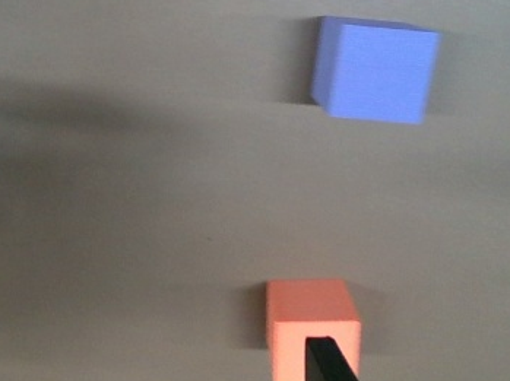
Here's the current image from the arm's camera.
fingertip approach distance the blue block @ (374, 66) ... 19.8cm
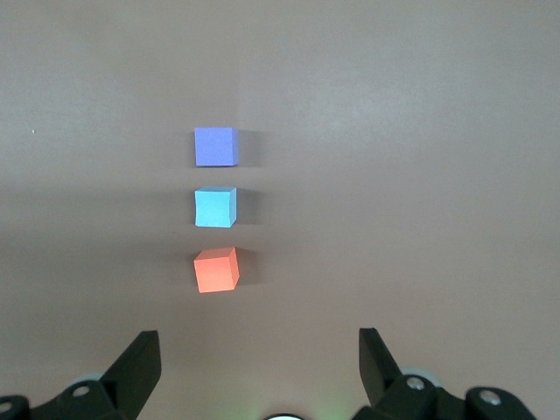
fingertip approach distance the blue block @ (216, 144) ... 38.9cm
